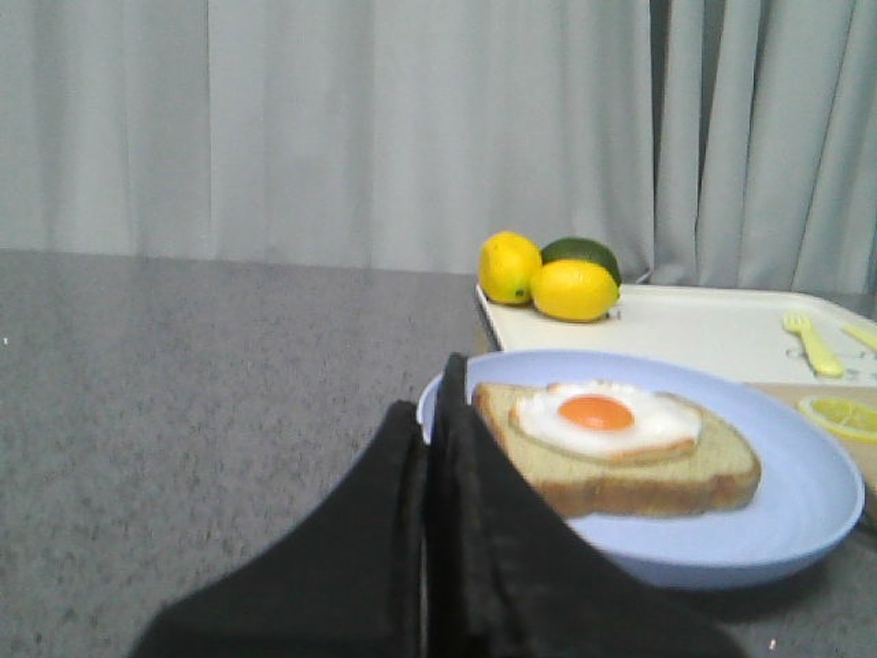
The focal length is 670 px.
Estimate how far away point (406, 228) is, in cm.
78.6
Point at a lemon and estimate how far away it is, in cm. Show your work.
Location: (510, 263)
Endpoints: (505, 304), (513, 233)
Apparent size = √((513 - 505)² + (304 - 233)²) = 71 px
True size ≈ 7.4 cm
Distance = focal length · true size / apparent size = 670 · 7.4 / 71 = 69.8 cm
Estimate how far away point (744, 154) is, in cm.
79.2
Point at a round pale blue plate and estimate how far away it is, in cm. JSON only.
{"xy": [809, 501], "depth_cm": 34.5}
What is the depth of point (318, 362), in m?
0.504
